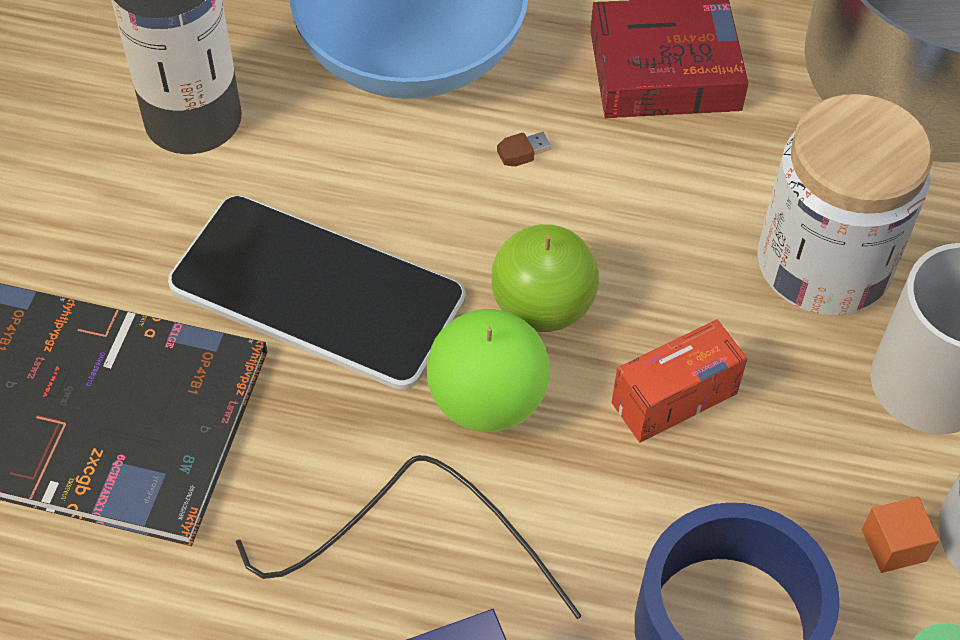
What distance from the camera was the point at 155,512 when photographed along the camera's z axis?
0.785 m

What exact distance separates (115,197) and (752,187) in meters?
0.379

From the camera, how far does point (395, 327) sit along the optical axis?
2.796 ft

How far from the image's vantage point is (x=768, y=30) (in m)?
0.992

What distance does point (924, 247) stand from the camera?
0.897m

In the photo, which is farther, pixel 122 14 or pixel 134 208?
pixel 134 208

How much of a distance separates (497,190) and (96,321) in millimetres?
245

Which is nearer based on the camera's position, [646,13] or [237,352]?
[237,352]

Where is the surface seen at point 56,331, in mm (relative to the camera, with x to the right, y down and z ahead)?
(-233, 6, 845)

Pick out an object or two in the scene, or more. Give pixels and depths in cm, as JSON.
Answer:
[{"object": "USB stick", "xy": [522, 148], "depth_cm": 92.2}, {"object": "box", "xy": [678, 380], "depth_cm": 80.0}]

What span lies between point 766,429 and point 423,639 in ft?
0.780

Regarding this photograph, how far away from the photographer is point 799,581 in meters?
0.756

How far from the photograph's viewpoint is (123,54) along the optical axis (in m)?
0.974

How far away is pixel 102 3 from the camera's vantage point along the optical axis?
0.999m

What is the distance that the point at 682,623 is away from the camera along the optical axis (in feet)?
2.515

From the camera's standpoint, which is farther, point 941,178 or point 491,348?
point 941,178

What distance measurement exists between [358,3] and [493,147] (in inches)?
5.59

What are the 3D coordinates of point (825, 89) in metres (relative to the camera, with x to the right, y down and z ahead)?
(0.214, -0.143, 0.950)
